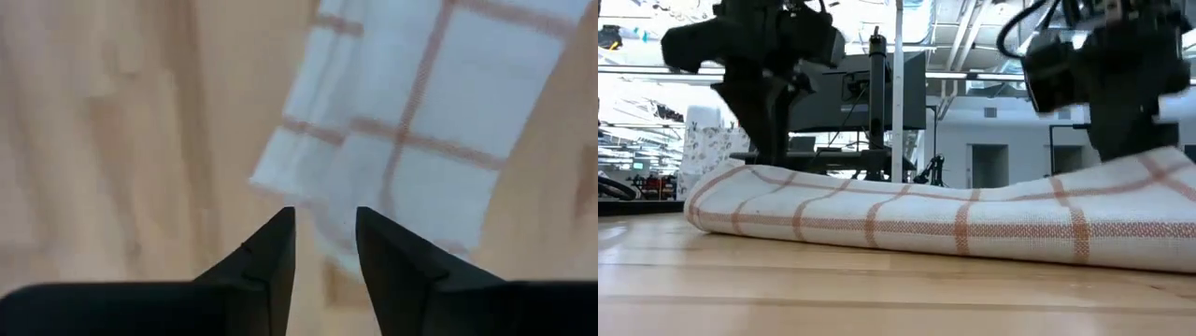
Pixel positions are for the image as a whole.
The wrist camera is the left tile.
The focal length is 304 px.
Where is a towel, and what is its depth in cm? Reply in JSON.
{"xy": [421, 122], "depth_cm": 16.8}
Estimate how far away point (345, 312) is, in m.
0.21
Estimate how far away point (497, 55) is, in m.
0.15
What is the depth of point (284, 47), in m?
0.18
